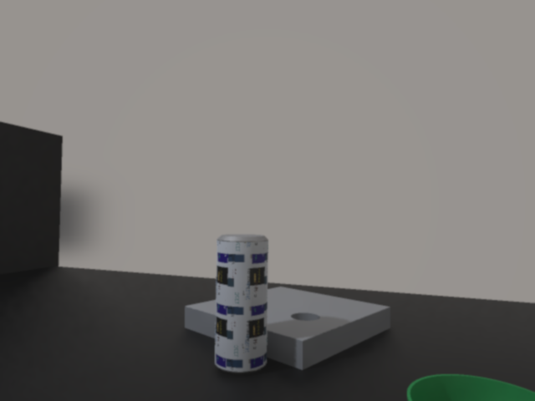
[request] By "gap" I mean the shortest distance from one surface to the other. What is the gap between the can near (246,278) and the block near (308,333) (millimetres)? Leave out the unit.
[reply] 10
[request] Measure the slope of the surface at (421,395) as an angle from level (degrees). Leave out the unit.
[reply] 81
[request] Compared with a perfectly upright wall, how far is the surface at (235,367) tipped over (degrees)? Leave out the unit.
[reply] 1
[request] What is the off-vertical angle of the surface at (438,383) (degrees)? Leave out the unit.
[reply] 7
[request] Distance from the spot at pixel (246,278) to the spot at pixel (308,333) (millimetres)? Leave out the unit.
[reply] 101
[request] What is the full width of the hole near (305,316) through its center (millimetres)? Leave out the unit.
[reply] 36
